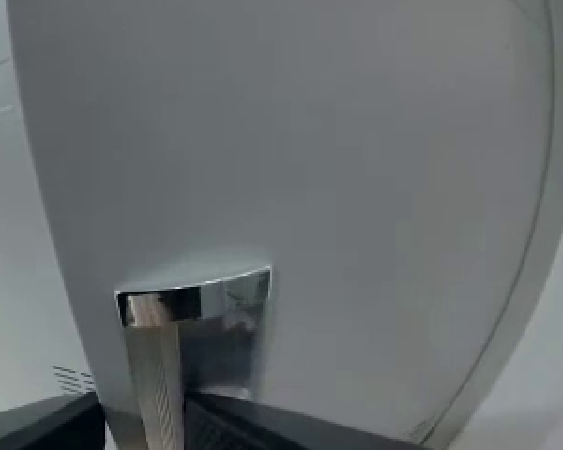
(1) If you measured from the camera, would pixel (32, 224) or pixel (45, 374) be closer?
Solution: Pixel (32, 224).
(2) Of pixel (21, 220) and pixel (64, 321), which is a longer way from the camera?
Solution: Pixel (64, 321).
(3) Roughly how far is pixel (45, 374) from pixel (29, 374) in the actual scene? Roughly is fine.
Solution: 3 cm.
